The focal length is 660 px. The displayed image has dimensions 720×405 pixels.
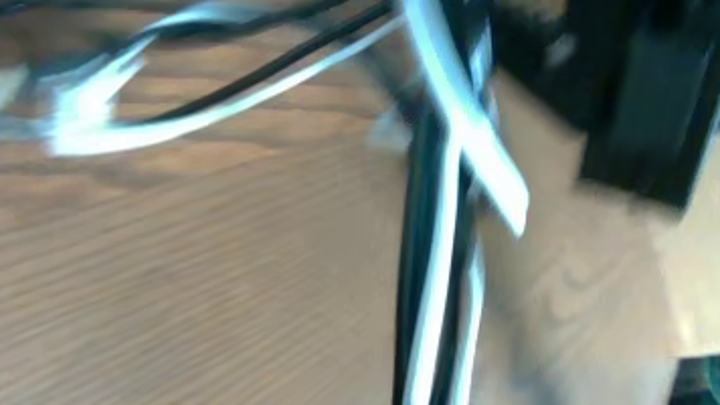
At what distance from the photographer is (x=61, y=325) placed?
23.0 cm

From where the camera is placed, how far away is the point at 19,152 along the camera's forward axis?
0.233 m

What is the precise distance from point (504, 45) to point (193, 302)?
17.3 centimetres

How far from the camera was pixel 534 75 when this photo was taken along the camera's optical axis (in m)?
0.164

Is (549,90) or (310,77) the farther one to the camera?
(310,77)

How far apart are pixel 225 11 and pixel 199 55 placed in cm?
3.5

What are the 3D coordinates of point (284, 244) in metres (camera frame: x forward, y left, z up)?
(0.328, 0.037, -0.021)

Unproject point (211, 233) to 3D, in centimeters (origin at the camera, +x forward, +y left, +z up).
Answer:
(29.3, 6.4, -1.4)

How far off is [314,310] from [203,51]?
13.6 centimetres

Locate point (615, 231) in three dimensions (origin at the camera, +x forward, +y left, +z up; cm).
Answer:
(82.6, -33.1, -3.8)

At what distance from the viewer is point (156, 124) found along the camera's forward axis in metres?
0.283

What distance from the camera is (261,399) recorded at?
292 mm

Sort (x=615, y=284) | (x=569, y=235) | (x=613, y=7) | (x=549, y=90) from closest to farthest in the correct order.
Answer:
(x=613, y=7) → (x=549, y=90) → (x=569, y=235) → (x=615, y=284)

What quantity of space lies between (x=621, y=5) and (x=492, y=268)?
38.7 cm

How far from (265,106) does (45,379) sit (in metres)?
0.170

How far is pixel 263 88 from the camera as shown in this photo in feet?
1.126

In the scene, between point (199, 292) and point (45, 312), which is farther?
point (199, 292)

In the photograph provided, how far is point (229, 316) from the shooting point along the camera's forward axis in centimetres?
29.0

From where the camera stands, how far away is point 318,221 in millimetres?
354

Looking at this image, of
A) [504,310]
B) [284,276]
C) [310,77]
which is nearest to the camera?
[284,276]

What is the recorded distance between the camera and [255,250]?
1.023 ft

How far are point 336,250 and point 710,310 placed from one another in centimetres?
83.1

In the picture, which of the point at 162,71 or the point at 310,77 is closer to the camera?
the point at 162,71
